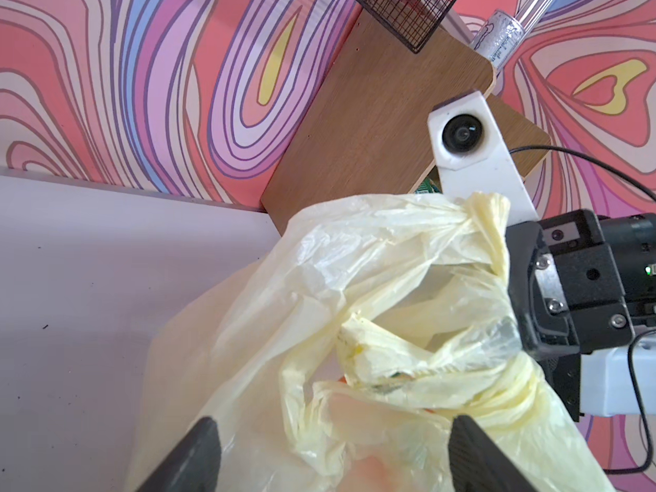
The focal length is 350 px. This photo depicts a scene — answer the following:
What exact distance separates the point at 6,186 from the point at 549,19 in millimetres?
963

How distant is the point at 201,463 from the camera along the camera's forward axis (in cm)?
8.3

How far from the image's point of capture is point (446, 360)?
11.6 cm

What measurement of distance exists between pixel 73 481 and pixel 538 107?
882 mm

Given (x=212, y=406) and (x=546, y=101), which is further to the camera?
(x=546, y=101)

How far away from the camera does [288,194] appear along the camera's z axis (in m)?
0.658

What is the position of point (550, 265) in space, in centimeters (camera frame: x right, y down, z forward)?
(11.4, 0.9, 17.8)

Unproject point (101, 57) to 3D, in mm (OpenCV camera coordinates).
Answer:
(-279, -217, 432)

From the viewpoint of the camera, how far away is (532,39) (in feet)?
2.395

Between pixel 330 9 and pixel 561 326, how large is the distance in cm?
54.2

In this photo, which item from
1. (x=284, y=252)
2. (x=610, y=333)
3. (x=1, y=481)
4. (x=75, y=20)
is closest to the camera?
(x=284, y=252)

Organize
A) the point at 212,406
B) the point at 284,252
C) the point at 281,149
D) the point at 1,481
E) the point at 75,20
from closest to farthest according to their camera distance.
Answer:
the point at 212,406
the point at 284,252
the point at 1,481
the point at 75,20
the point at 281,149

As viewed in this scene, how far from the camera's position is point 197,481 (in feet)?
0.265

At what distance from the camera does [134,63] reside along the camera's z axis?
455 millimetres

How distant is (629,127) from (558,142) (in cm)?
11.0

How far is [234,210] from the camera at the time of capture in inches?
25.18

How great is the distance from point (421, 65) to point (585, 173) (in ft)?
1.354

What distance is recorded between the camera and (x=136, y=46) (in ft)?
1.457

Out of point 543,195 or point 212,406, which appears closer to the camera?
point 212,406

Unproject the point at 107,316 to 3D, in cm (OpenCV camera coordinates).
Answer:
(-22.9, 6.8, 37.2)

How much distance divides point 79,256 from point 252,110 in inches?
12.87

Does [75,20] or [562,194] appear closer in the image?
[75,20]

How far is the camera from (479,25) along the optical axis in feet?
2.301
